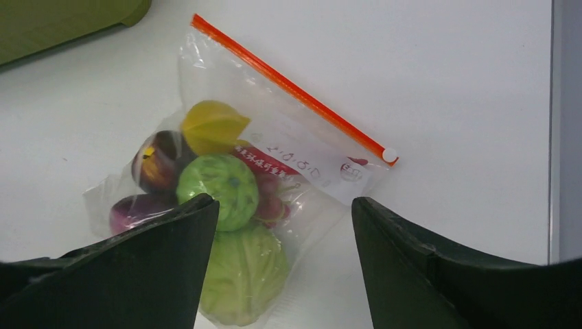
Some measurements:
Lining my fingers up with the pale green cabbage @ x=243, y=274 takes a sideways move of 3.7 cm left.
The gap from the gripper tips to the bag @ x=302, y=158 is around 21.9 cm.
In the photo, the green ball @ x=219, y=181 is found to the left of the gripper.
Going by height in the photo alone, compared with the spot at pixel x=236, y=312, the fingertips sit higher.
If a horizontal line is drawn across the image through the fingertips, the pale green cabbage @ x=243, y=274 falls below it.
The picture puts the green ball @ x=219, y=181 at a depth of 26.3 cm.
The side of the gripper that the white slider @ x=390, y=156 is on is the right.
